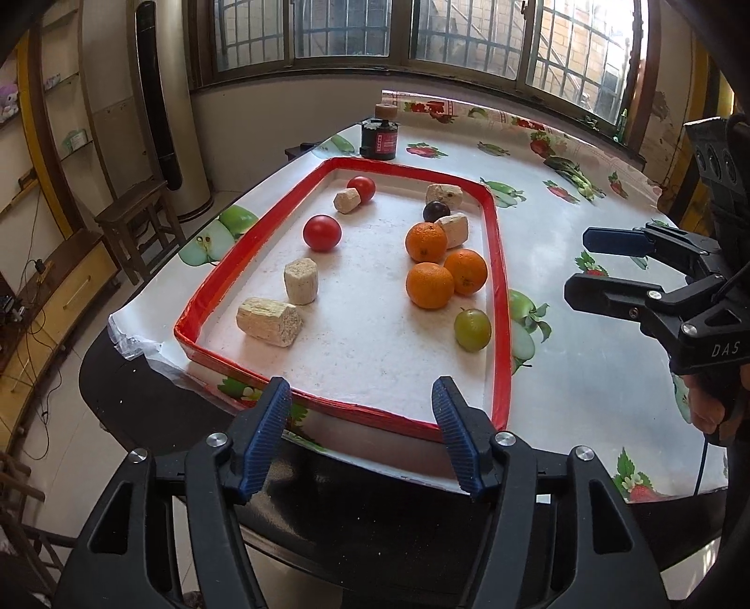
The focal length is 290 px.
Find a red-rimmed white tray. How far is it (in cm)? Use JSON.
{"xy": [365, 358], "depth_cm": 18.3}
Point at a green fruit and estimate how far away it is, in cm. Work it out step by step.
Pixel: (472, 326)
Edge pixels: (472, 308), (472, 352)
Size in the image = 352 - 308 = 44 px
Real size ≈ 2.9 cm
Depth = focal length · real size / size in the image = 290 · 2.9 / 44 = 19.1 cm
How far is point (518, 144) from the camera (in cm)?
54.3
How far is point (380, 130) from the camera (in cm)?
37.8
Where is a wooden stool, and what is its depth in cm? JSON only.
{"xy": [144, 195], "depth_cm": 103.6}
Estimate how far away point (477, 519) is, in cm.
11.2
